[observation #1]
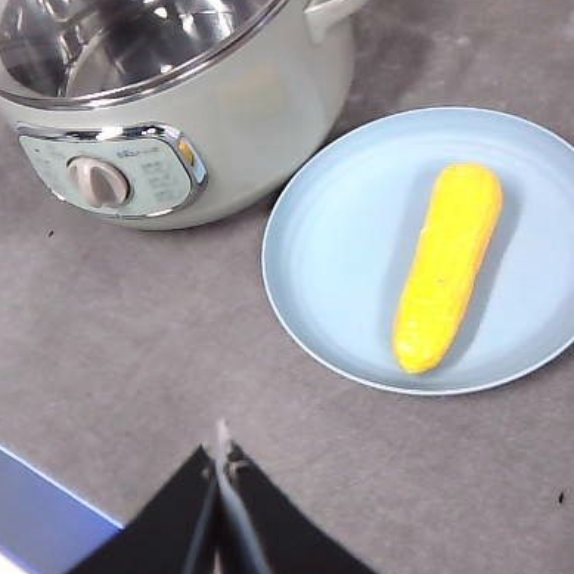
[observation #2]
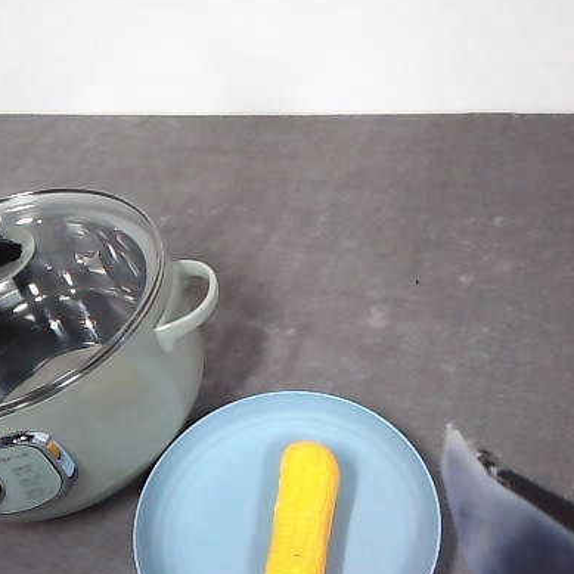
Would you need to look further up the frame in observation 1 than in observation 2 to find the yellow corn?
yes

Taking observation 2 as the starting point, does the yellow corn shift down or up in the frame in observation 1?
up

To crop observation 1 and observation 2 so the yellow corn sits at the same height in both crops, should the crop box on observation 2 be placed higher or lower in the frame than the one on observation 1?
lower

